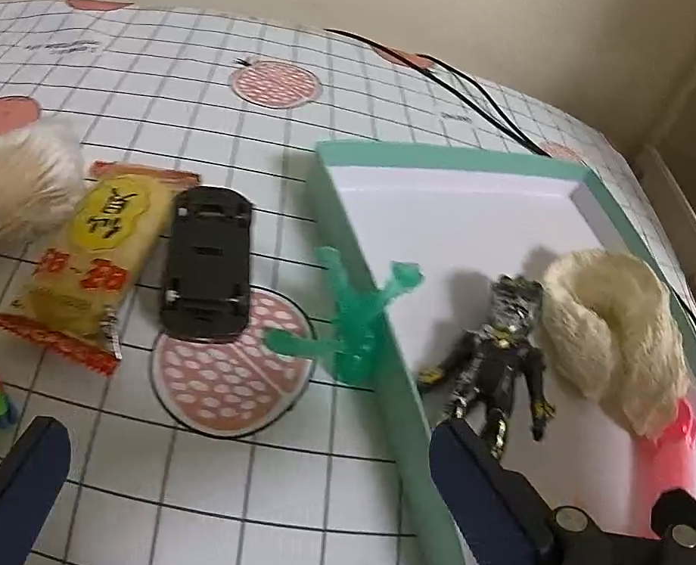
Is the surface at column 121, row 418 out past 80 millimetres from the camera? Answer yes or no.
Yes.
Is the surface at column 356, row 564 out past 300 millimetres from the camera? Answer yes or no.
No.
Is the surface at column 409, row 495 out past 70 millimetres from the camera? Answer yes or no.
Yes.
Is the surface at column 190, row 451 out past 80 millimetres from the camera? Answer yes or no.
Yes.
